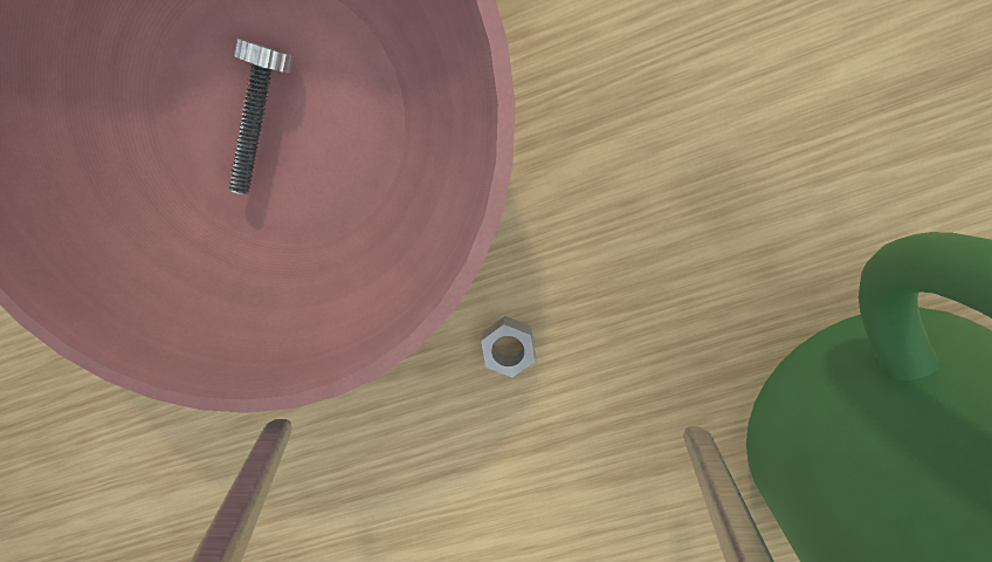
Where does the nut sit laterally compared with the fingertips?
right 0.5cm
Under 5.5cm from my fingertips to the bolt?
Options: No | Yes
No
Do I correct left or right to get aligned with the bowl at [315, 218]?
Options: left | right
left
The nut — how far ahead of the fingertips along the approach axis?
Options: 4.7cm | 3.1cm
3.1cm
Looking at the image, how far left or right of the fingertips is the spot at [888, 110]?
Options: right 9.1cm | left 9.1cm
right 9.1cm
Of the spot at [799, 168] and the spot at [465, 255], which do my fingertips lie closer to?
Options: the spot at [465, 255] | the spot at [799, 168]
the spot at [465, 255]
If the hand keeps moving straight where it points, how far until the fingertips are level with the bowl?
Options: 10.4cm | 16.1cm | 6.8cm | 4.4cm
4.4cm
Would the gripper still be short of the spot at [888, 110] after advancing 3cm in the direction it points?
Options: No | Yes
Yes
